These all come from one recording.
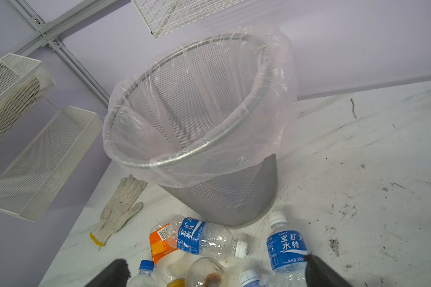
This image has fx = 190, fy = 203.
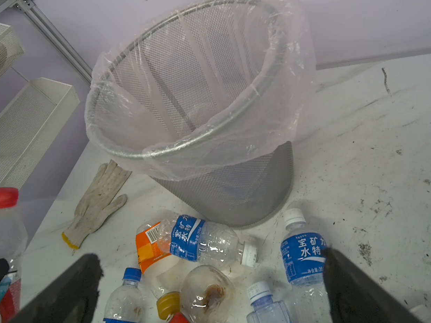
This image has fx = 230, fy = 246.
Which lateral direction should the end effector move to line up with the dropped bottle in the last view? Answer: Left.
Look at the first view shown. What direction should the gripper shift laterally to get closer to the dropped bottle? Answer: Right.
